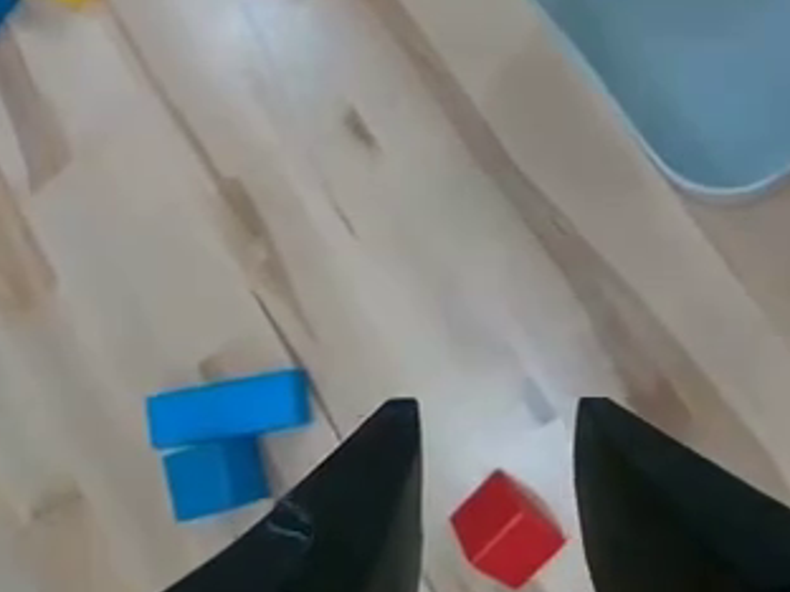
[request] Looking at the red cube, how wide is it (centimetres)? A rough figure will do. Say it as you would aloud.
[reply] Four centimetres
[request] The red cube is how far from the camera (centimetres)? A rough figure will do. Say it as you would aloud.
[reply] Thirty-two centimetres
